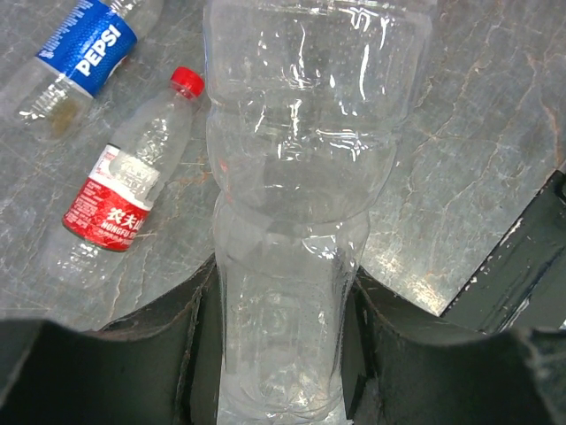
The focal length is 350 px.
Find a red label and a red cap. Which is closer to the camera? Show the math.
Red label: pixel (99, 216), depth ~ 30.1 cm
Red cap: pixel (186, 77), depth ~ 33.4 cm
Compare the depths: 30.1 < 33.4
Answer: red label
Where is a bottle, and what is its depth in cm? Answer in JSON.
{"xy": [46, 97], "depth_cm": 32.5}
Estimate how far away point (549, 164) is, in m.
0.413
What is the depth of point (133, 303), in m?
0.355
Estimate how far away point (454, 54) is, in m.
0.414
